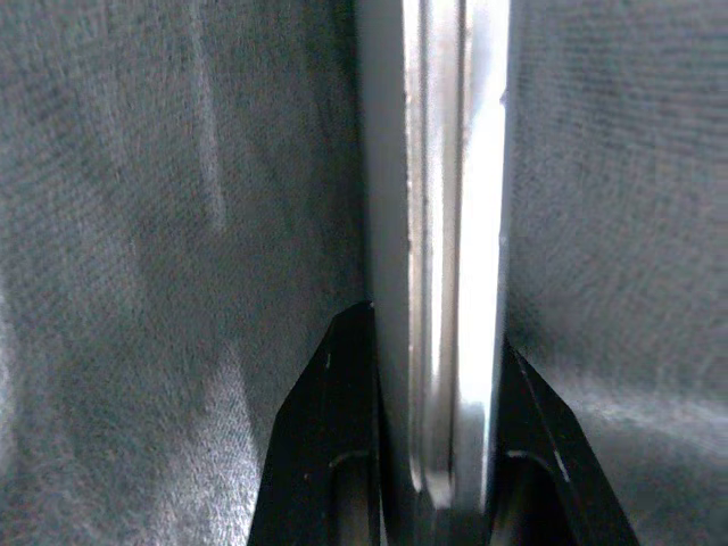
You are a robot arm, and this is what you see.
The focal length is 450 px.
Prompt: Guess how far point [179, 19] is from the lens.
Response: The estimated depth of point [179, 19] from the camera is 0.074 m.

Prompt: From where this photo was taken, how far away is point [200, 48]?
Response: The photo places point [200, 48] at a depth of 0.077 m.

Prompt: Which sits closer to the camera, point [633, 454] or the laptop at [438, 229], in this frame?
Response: Looking at point [633, 454] and the laptop at [438, 229], the camera sits closer to the laptop at [438, 229].

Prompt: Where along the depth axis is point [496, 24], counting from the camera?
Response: Looking through the camera, point [496, 24] is about 0.054 m away.

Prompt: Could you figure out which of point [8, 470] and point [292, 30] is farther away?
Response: Of the two, point [8, 470] and point [292, 30], the farther is point [292, 30].

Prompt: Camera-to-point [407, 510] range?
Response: The depth of point [407, 510] is 0.064 m.

